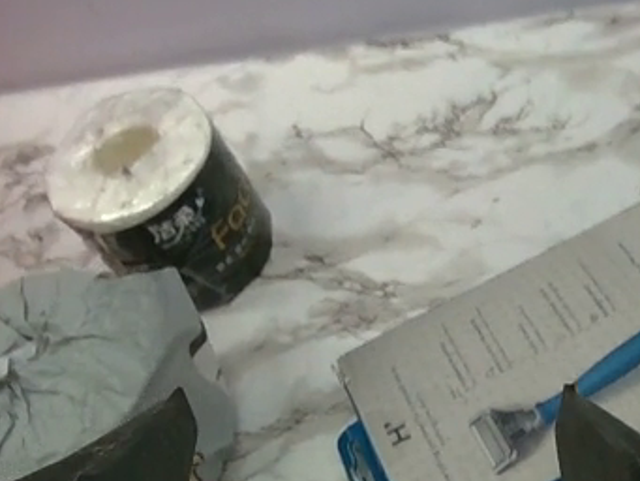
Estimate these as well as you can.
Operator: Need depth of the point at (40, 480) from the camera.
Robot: Roughly 10.3 centimetres
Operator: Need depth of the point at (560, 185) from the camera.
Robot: Roughly 45.0 centimetres
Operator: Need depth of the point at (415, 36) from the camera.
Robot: Roughly 57.5 centimetres
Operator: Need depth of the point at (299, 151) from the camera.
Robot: Roughly 54.1 centimetres
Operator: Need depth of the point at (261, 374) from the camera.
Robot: Roughly 44.0 centimetres
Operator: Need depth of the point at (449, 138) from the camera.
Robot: Roughly 50.2 centimetres
